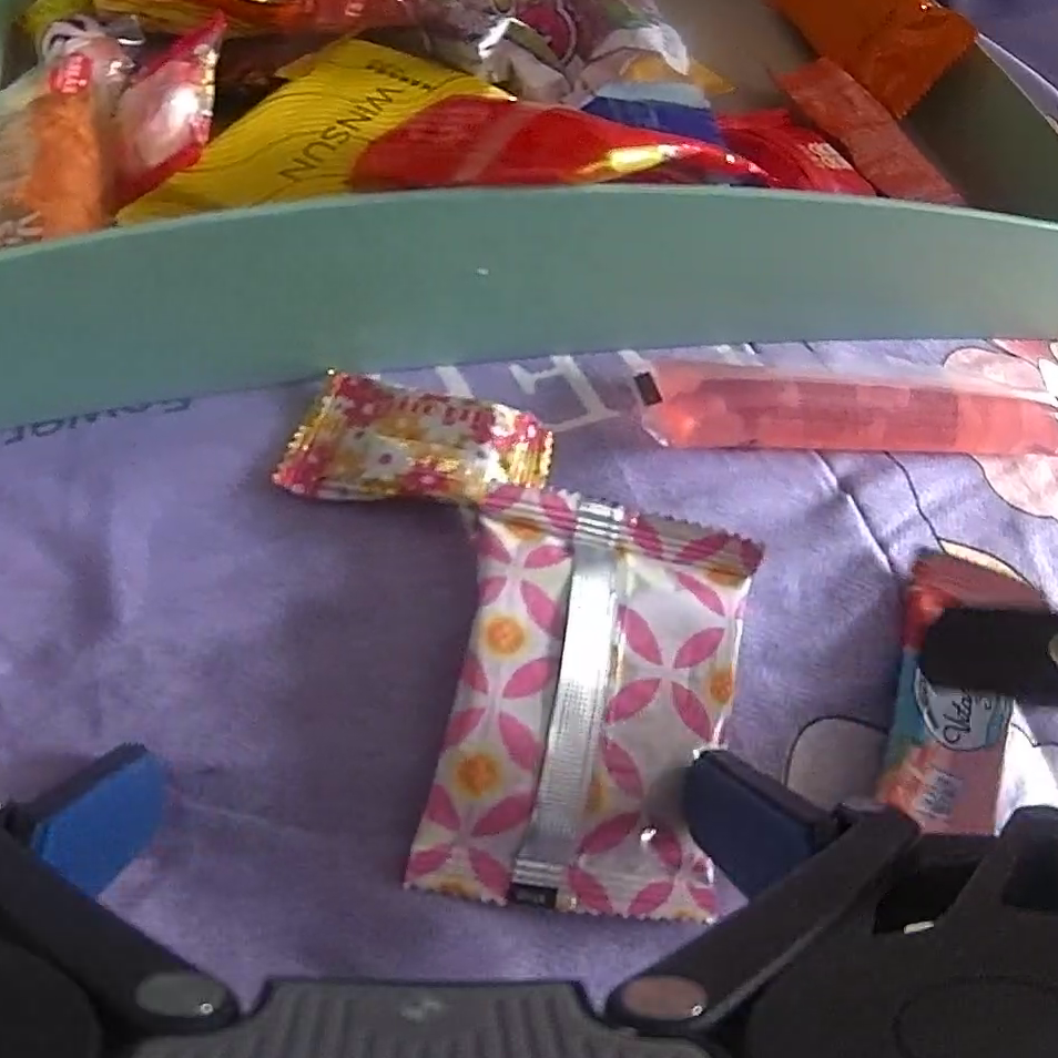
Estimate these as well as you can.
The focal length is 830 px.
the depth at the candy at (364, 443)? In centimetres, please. 18.2 cm
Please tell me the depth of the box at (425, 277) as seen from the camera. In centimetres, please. 17.3 cm
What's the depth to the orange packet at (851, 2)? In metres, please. 0.256 m
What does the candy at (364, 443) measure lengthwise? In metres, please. 0.058 m
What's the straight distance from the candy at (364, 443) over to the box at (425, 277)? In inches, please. 1.5 in
